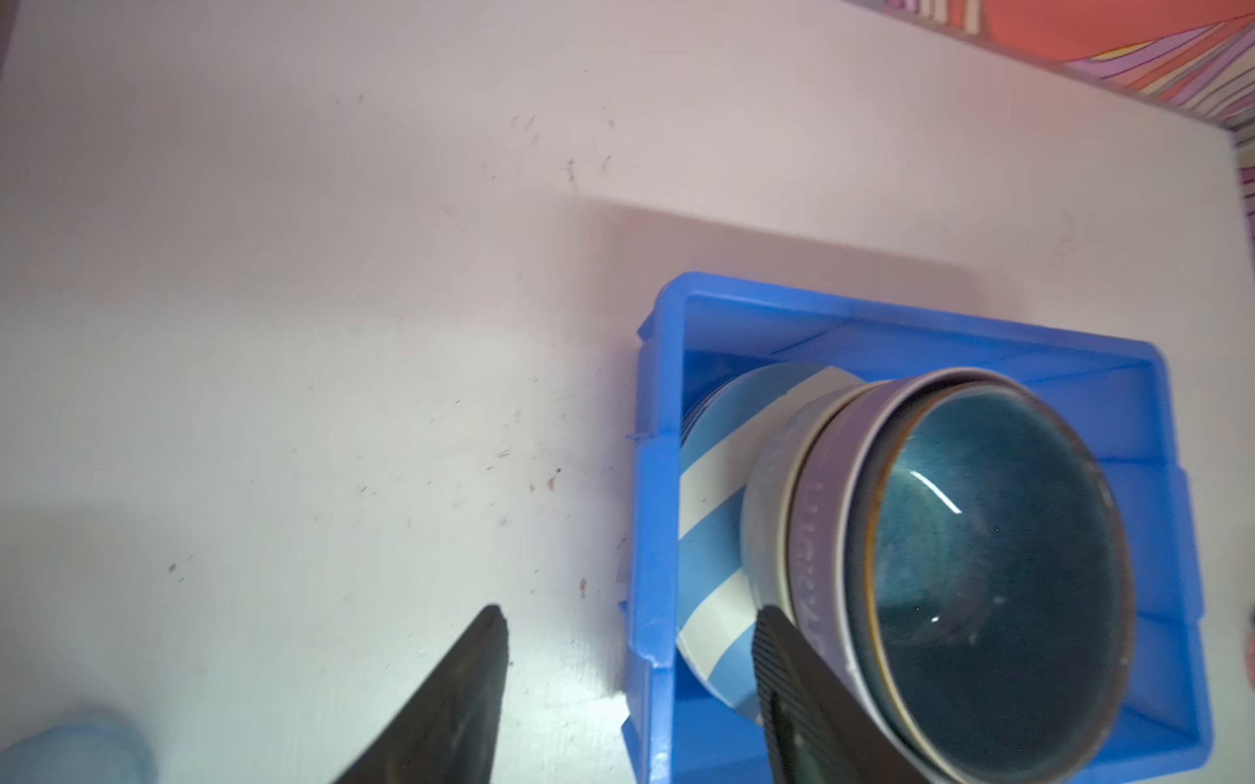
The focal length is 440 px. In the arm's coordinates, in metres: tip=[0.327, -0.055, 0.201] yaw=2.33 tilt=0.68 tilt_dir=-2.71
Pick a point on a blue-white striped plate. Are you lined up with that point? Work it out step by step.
Blue-white striped plate: pixel (719, 461)
Going straight down, the gripper lands at: (549, 527)
Gap right in the picture ≈ 0.095 m
Gap up in the picture ≈ 0.037 m
Picture right, in the arm's axes = (cos(yaw), sin(yaw)) = (cos(2.33), sin(2.33)) = (-0.688, 0.725)
Picture up, in the arm's axes = (-sin(yaw), cos(yaw)) = (-0.725, -0.688)
Move = gap right * picture right + gap up * picture up = 0.095 * (-0.688, 0.725) + 0.037 * (-0.725, -0.688) = (-0.092, 0.043) m
New position = tip + move = (0.327, -0.055) + (-0.092, 0.043) = (0.235, -0.012) m
Distance to move = sqrt((-0.092)^2 + 0.043^2) = 0.102 m
Lined up (within 0.02 m)? 0.102 >= 0.02, so no
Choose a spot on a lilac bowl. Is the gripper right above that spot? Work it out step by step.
Lilac bowl: pixel (814, 508)
Going straight down, the gripper lands at: (549, 527)
Gap right in the picture ≈ 0.090 m
Gap up in the picture ≈ 0.019 m
Picture right, in the arm's axes = (cos(yaw), sin(yaw)) = (cos(2.33), sin(2.33)) = (-0.688, 0.725)
Picture up, in the arm's axes = (-sin(yaw), cos(yaw)) = (-0.725, -0.688)
Move = gap right * picture right + gap up * picture up = 0.090 * (-0.688, 0.725) + 0.019 * (-0.725, -0.688) = (-0.076, 0.052) m
New position = tip + move = (0.327, -0.055) + (-0.076, 0.052) = (0.251, -0.003) m
Distance to move = sqrt((-0.076)^2 + 0.052^2) = 0.092 m
Lined up (within 0.02 m)? 0.092 >= 0.02, so no
